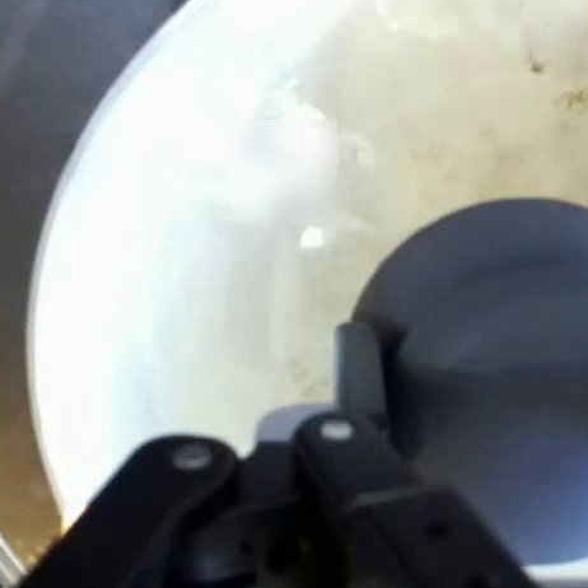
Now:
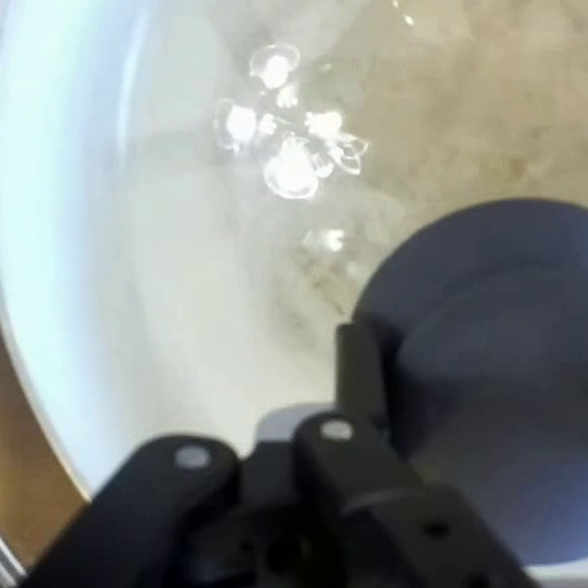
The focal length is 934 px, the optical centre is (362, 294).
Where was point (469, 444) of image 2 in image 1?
moved
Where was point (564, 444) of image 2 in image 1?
moved
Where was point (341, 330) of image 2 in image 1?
on the gripper
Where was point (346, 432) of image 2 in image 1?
on the gripper
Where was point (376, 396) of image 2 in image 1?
on the gripper
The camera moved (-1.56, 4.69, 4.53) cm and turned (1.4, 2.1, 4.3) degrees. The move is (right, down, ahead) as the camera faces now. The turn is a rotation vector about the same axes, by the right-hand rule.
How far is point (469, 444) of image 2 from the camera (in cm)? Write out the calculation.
Same point in image 1: it moved, so can't triangulate
Depth ≈ 14.9 cm
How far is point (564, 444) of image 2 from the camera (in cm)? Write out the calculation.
Same point in image 1: it moved, so can't triangulate
Depth ≈ 14.8 cm
